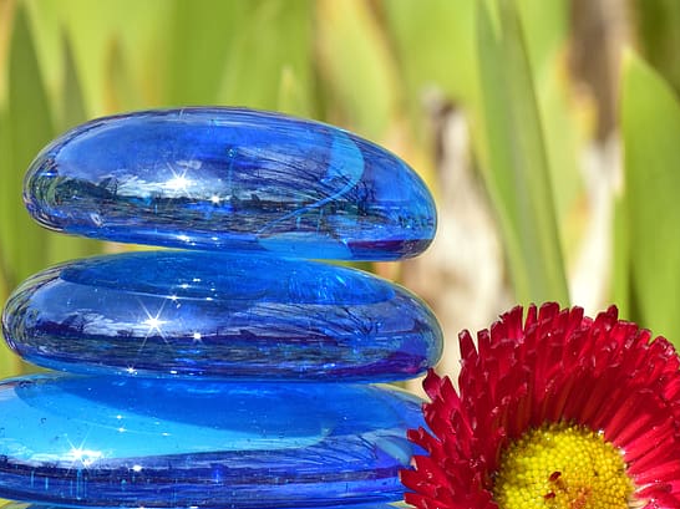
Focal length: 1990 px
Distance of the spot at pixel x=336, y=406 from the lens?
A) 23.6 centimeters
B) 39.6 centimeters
A)
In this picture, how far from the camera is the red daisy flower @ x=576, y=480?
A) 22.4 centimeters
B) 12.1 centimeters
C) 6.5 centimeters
A)
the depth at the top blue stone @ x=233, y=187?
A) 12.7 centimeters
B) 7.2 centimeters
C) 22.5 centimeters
C)
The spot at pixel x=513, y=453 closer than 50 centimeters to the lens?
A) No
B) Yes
B)
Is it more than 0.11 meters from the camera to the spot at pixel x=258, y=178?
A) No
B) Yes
B)
